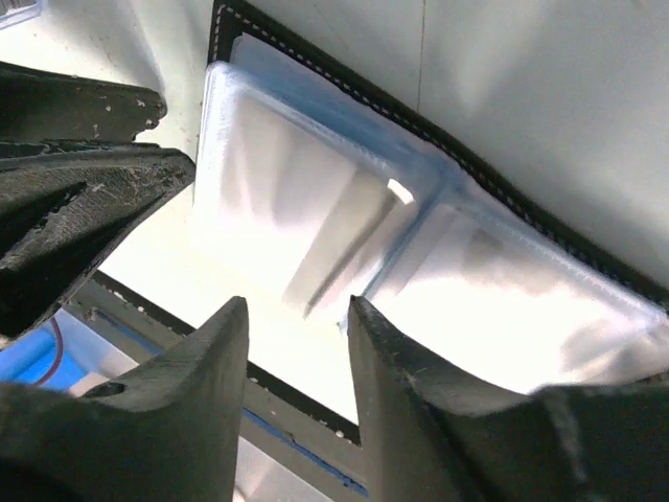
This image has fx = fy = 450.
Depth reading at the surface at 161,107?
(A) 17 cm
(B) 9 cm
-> A
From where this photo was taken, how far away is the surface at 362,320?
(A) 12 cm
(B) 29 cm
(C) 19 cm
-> A
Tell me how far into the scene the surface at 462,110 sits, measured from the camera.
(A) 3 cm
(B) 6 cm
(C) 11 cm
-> C
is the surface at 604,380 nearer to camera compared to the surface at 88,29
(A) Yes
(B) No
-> A
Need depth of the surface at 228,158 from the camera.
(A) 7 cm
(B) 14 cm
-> B
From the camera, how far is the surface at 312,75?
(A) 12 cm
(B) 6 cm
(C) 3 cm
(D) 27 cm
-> A
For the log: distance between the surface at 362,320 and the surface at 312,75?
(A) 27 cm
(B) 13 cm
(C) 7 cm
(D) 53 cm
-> C
